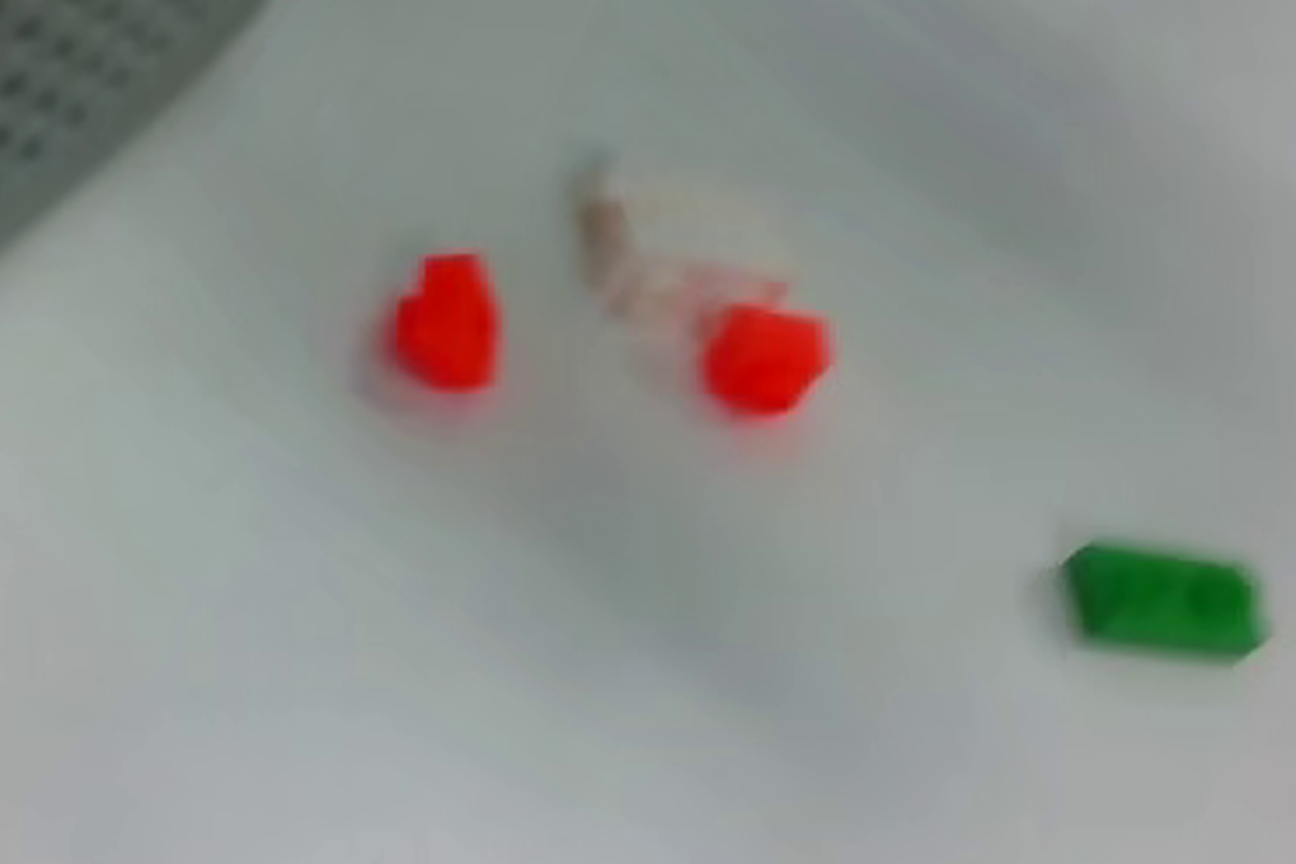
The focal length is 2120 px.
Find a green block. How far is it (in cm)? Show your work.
Location: (1158, 600)
Edge pixels: (1068, 588), (1258, 614)
Size in pixels = √((1258 − 1068)² + (614 − 588)²) = 192 px
Actual size ≈ 3.3 cm
Distance from the camera = focal length × actual size / size in pixels = 2120 × 3.3 / 192 = 36.4 cm
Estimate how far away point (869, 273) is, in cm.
38.1
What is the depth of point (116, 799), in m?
0.275
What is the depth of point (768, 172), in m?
0.387
